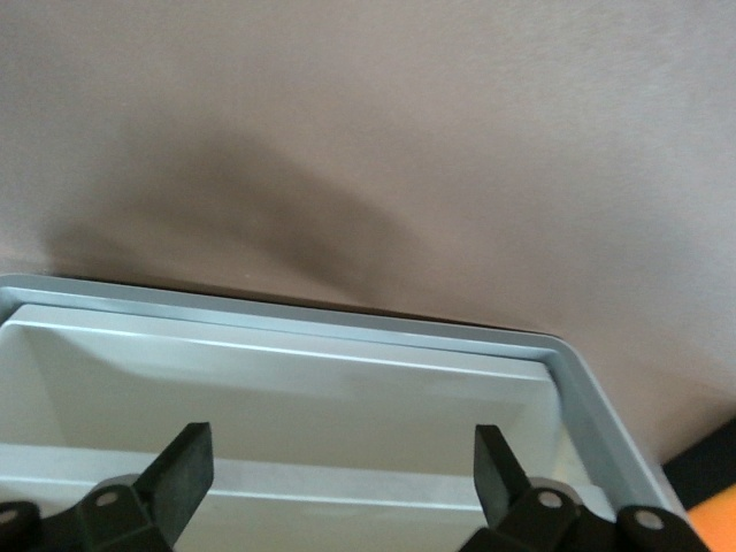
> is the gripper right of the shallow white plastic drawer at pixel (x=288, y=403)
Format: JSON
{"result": true}
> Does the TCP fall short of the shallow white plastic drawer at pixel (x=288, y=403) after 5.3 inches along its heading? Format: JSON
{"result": false}
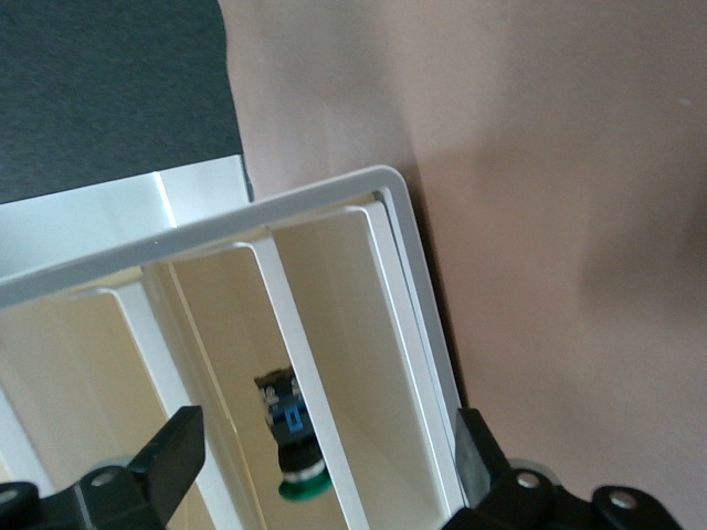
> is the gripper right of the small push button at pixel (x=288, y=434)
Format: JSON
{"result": true}
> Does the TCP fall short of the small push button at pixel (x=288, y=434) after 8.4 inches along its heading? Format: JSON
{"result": false}
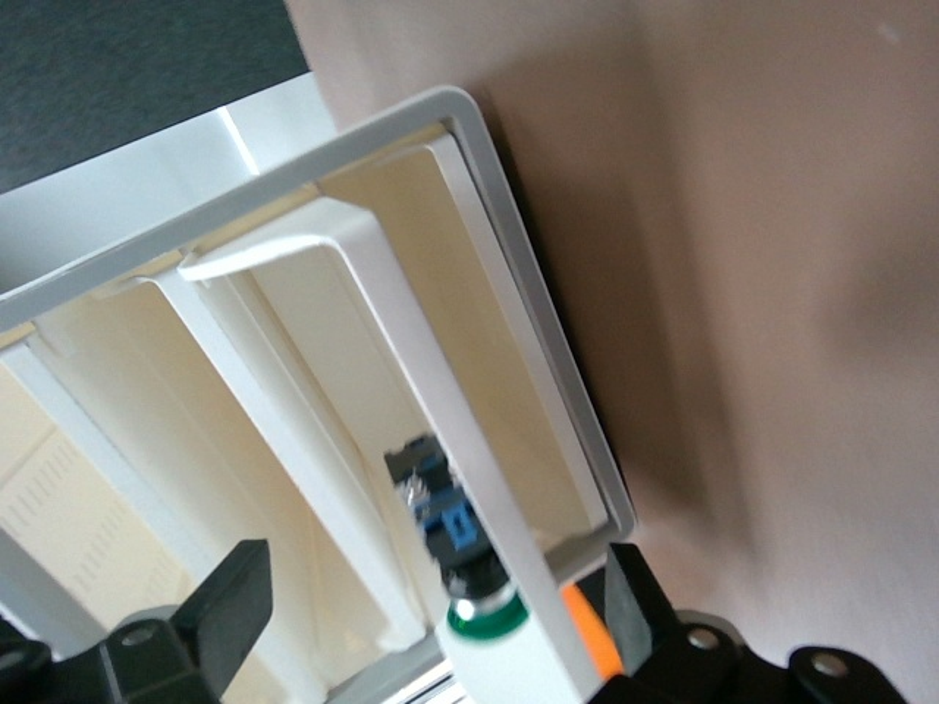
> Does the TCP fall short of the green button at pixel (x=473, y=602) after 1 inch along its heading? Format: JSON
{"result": true}
